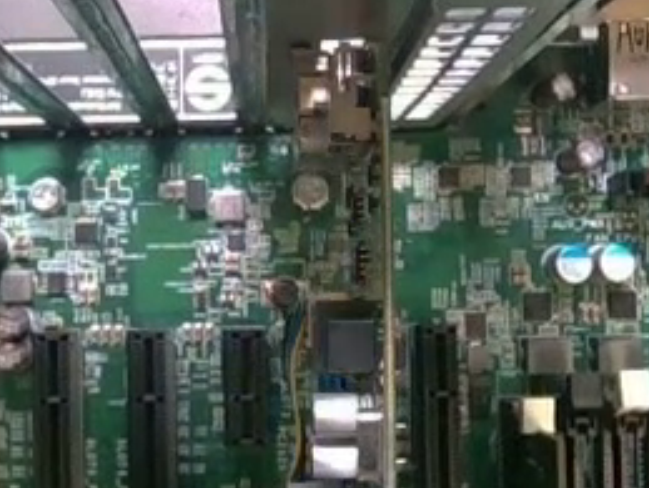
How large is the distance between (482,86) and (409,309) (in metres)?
0.060

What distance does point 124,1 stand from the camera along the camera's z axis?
121 millimetres

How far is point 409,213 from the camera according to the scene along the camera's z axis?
22.2 cm

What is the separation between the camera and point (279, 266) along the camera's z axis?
0.720 ft

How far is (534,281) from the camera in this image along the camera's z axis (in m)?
0.223

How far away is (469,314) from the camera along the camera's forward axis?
8.70 inches

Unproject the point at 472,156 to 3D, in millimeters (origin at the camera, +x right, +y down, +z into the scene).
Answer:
(33, -20, 223)

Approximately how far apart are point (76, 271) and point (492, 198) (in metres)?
0.094

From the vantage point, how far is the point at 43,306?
216mm

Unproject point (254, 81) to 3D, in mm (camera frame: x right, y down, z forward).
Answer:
(-12, -28, 170)

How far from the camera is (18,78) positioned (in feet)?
0.542

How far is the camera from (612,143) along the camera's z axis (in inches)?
8.83

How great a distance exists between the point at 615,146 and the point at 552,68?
2.5 cm

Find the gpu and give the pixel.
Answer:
(357, 381)

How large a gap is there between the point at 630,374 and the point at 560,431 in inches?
0.73
